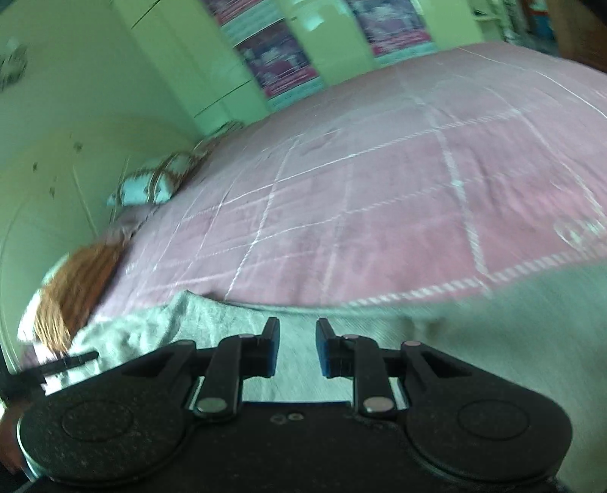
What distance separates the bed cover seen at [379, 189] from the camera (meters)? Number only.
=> 0.342
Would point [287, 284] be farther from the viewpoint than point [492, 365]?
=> Yep
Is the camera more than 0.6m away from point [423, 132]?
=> Nope
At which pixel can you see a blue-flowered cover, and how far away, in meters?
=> No blue-flowered cover visible
